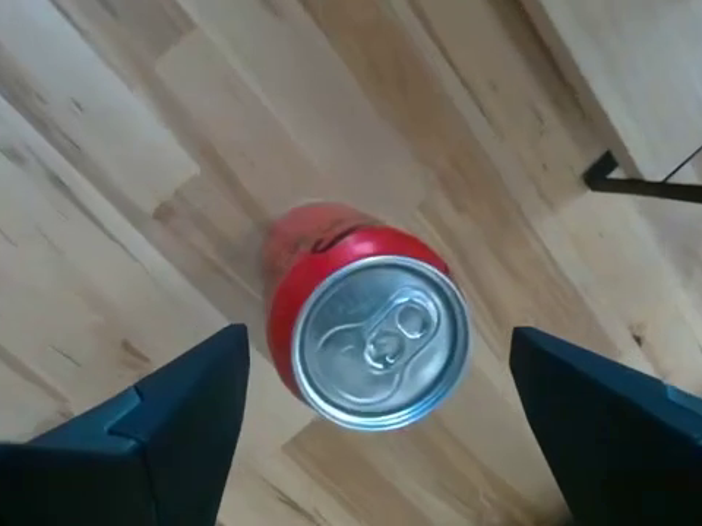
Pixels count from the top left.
I'd like the distance from the camera to the point at (247, 98). Answer in cm. Digits only.
Answer:
23.1
What distance separates the red cola can at (367, 329) from the camera? Answer in cm. Digits only.
Answer:
13.8
Tell me which of the point at (256, 214) and the point at (297, 276) is more distant from the lens.
Answer:
point at (256, 214)
What is the depth value of the point at (130, 276)? Answer in cm. Digits only.
Answer:
23.8
Going by depth from the camera, is the point at (272, 253) the nearer one relative to the point at (43, 497)? Yes or no?
Answer:
no
In this photo, does the point at (15, 94) lie less than 10 cm from the point the shot was taken from? Yes or no?
Answer:
no
